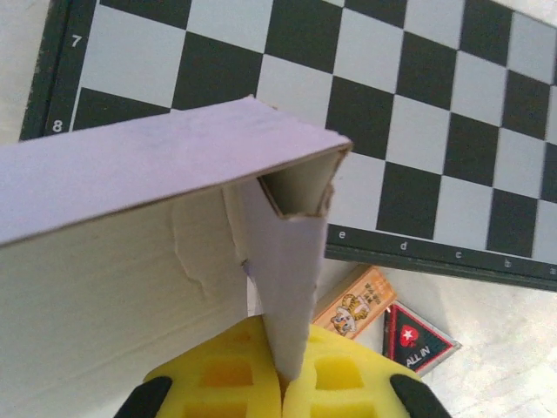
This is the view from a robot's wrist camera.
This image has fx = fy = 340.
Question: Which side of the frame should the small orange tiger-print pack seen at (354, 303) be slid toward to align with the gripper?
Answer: left

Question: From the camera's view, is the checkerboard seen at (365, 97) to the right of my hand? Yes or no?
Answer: Yes

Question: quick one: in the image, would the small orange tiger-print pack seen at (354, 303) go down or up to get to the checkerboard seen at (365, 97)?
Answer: up

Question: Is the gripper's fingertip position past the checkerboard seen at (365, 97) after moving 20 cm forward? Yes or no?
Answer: Yes

